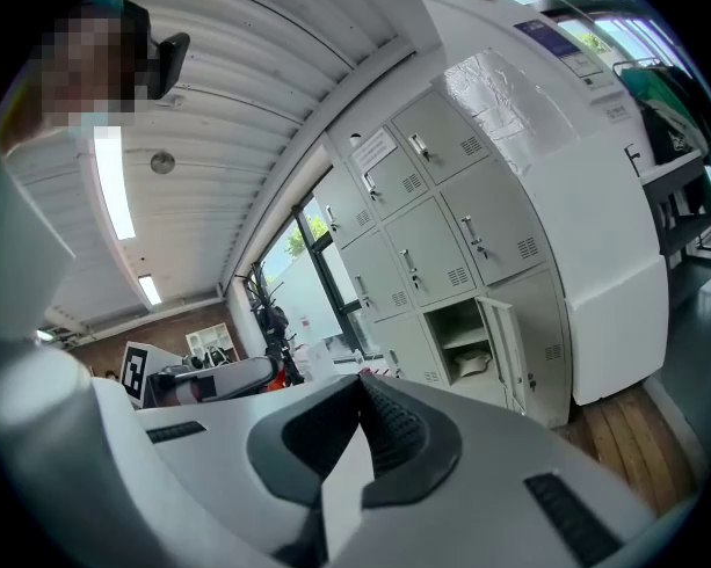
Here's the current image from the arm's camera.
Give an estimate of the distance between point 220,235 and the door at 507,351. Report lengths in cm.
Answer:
Approximately 339.8 cm.
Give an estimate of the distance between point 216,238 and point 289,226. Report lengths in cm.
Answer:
Approximately 126.1 cm.
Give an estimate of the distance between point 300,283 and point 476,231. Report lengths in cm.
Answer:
Approximately 222.5 cm.
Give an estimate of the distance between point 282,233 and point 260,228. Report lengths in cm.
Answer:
Approximately 32.9 cm.
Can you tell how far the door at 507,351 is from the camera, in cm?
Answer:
Approximately 45.4 cm.
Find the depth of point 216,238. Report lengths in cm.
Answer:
Approximately 233.3 cm.
